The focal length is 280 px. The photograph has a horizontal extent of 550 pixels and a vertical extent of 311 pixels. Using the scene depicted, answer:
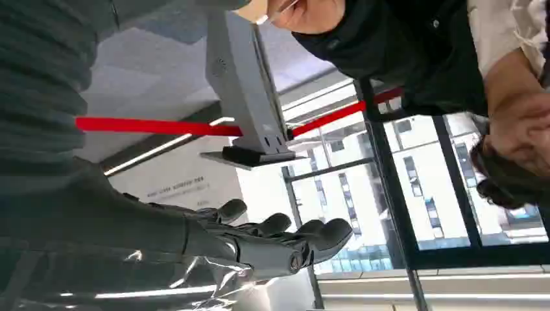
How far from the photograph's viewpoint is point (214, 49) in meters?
1.378

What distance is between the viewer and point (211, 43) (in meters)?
1.394

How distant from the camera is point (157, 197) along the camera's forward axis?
3763 mm

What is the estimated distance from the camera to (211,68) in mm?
1392

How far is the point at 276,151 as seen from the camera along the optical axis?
1299mm
